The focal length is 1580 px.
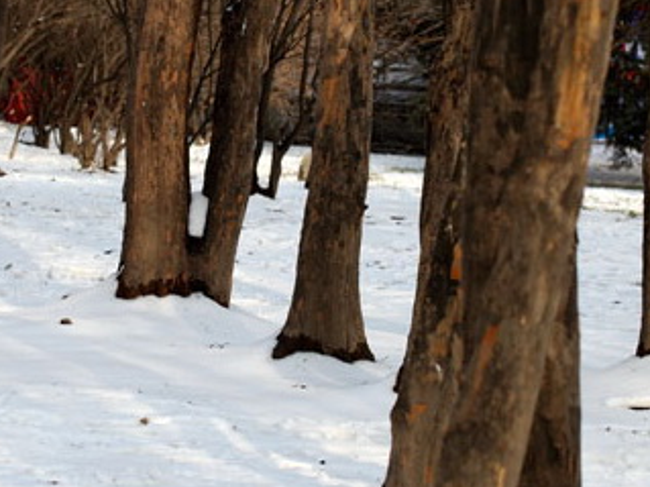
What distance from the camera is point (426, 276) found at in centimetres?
596

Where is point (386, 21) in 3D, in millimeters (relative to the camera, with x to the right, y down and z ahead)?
(806, -2941, 20851)

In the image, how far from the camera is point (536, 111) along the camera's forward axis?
341 cm

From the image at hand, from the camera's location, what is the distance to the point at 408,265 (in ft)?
49.7

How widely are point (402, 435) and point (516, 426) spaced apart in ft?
7.31

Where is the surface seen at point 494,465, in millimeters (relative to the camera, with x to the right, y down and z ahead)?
(374, 493, 3542)

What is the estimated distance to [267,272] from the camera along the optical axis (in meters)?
14.2

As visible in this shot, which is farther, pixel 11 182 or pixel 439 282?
pixel 11 182

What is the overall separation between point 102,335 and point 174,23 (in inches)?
79.4

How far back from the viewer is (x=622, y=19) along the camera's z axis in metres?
19.4

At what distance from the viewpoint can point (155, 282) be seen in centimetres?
1016

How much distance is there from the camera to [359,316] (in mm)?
9106

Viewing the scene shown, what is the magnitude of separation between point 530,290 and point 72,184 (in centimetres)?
1820

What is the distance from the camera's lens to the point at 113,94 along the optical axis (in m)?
29.9

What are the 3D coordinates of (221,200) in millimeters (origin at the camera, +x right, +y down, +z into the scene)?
(-679, -280, 10256)

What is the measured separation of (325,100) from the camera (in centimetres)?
878

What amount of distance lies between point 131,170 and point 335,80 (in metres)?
2.01

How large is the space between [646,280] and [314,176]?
1.96m

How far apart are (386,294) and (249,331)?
3309 millimetres
